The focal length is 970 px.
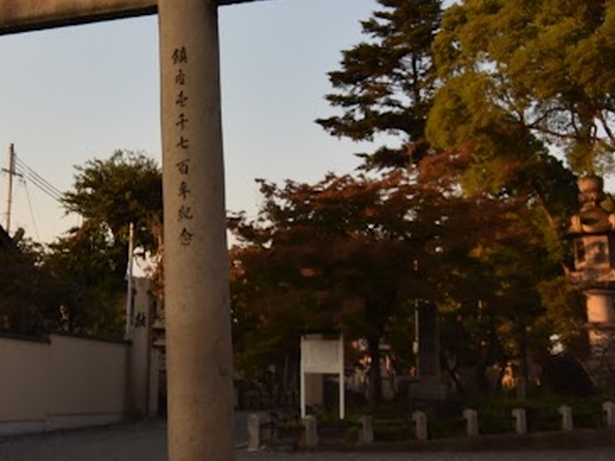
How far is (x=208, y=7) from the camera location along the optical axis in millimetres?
7316

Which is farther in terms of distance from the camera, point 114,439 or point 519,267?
point 519,267

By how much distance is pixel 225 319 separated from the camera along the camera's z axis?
692 centimetres

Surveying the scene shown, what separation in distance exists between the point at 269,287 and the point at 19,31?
9677 millimetres

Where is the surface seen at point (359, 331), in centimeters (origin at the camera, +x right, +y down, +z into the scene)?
(85, 172, 1699)

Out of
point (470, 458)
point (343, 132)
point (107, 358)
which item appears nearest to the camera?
point (470, 458)

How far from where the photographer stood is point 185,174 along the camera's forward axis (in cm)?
701

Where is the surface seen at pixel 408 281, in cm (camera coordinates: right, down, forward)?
(162, 83, 1653)

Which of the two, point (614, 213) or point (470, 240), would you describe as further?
point (614, 213)

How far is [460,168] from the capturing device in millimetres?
19508

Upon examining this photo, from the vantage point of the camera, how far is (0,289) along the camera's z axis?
19.1 metres

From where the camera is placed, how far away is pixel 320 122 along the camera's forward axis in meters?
37.7

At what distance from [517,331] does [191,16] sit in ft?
67.6

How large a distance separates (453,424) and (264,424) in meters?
3.20

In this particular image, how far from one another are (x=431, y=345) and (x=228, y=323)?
14160mm

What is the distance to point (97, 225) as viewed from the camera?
115ft

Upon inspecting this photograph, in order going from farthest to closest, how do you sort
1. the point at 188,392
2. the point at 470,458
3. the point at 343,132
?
the point at 343,132 → the point at 470,458 → the point at 188,392

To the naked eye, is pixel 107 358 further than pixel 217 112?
Yes

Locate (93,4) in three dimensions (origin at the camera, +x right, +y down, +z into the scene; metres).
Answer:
(-1.72, -1.84, 7.69)

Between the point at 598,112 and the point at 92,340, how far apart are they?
13143 mm

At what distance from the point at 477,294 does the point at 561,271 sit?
47.2 feet

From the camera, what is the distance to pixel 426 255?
16.7 metres

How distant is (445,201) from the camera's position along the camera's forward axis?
17120mm
